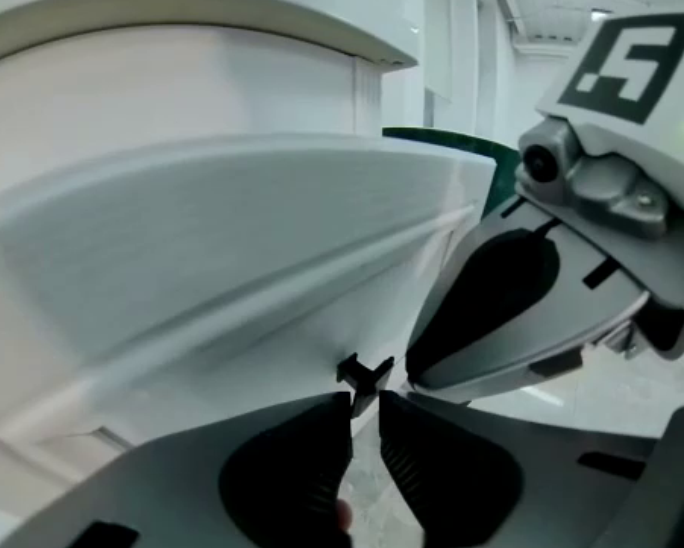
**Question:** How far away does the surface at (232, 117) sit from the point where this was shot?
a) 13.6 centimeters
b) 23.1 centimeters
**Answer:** a

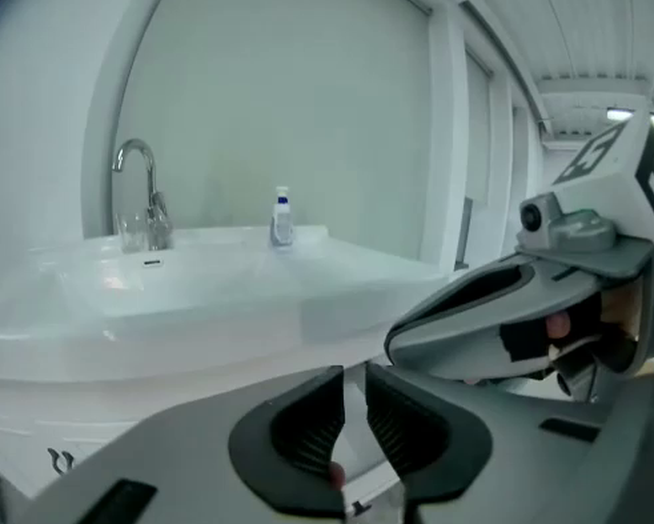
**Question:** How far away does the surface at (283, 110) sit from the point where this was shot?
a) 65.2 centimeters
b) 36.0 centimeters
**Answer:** a

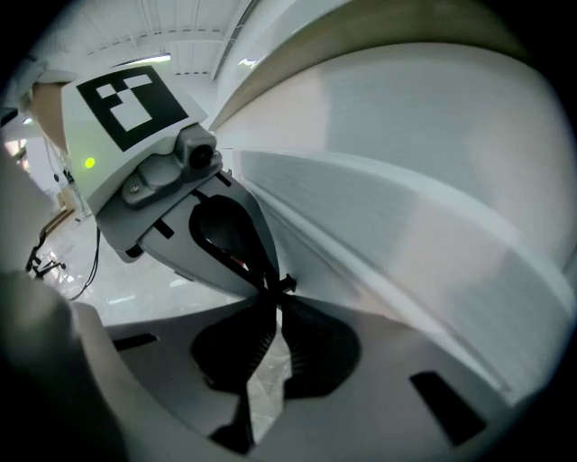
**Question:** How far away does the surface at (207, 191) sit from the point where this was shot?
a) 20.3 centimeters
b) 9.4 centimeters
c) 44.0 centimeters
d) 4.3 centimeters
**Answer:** b

